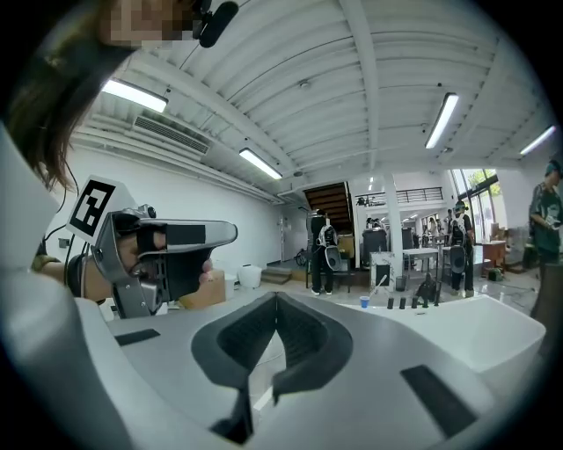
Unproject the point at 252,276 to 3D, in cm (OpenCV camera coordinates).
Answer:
(-65.0, 115.4, 294.5)

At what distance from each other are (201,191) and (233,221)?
102.4 cm

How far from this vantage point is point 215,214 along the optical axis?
269.9cm

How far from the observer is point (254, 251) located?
146.10 inches

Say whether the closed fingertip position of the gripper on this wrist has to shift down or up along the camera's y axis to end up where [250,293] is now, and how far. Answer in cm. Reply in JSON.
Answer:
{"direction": "down", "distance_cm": 134.6}

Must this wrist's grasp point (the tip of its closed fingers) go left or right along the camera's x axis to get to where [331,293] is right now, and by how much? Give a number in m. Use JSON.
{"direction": "right", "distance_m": 1.010}

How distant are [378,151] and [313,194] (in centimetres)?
215.0

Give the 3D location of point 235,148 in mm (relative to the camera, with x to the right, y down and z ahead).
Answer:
(-815, -1422, 2155)

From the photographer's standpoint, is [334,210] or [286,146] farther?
[334,210]

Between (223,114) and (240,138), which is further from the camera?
(240,138)

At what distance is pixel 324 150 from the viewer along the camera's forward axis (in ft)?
7.625

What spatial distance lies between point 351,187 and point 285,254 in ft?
10.938

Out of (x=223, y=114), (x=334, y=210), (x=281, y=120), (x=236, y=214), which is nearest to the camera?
(x=223, y=114)

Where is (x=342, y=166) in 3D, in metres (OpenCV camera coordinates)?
(1.493, -1.441, 2.842)

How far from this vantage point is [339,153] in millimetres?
2362

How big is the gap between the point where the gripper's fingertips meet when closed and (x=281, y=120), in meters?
2.206

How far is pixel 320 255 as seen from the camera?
2507 mm

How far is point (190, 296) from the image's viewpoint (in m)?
1.518

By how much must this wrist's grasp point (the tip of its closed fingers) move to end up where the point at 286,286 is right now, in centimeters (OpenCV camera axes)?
(15.7, 136.4, 290.7)

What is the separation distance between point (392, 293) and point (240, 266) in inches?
133.13

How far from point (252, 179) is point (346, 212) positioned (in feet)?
10.072

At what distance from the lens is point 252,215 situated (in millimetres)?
3749

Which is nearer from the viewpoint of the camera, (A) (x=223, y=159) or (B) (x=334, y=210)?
(A) (x=223, y=159)

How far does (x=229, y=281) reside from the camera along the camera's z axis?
2274mm

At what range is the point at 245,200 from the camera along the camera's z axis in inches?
139.08

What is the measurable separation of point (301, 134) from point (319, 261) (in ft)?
7.613

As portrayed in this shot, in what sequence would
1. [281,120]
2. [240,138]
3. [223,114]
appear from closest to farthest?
[223,114], [281,120], [240,138]
